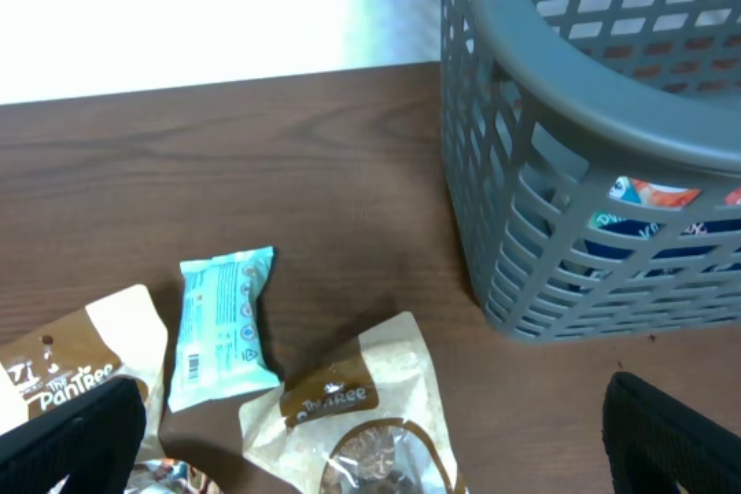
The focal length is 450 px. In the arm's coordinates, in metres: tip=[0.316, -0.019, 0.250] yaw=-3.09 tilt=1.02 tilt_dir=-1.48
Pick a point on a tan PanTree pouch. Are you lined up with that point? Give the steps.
Tan PanTree pouch: pixel (345, 431)
Spot straight below the gripper: (369, 491)
Offset right in the picture ≈ -0.015 m
Offset up in the picture ≈ 0.032 m
Picture right, in the arm's axes = (cos(yaw), sin(yaw)) = (cos(-3.09), sin(-3.09)) = (-0.999, -0.052)
Picture up, in the arm's axes = (-sin(yaw), cos(yaw)) = (0.052, -0.999)
Move = offset right × picture right + offset up × picture up = -0.015 × (-0.999, -0.052) + 0.032 × (0.052, -0.999) = (0.017, -0.031) m
Goal = tip + move = (0.316, -0.019) + (0.017, -0.031) = (0.333, -0.050) m
Distance to move = √(0.017² + (-0.031)²) = 0.035 m
Lined up (within 0.02 m)? 0.035 ≥ 0.02, so no
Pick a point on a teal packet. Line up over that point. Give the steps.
Teal packet: pixel (220, 371)
Spot straight below the gripper: (369, 491)
Offset right in the picture ≈ -0.112 m
Offset up in the picture ≈ 0.078 m
Picture right, in the arm's axes = (cos(yaw), sin(yaw)) = (cos(-3.09), sin(-3.09)) = (-0.999, -0.052)
Picture up, in the arm's axes = (-sin(yaw), cos(yaw)) = (0.052, -0.999)
Move = offset right × picture right + offset up × picture up = -0.112 × (-0.999, -0.052) + 0.078 × (0.052, -0.999) = (0.116, -0.072) m
Goal = tip + move = (0.316, -0.019) + (0.116, -0.072) = (0.432, -0.091) m
Distance to move = √(0.116² + (-0.072)²) = 0.137 m
Lined up already (within 0.02 m)? 0.137 ≥ 0.02, so no
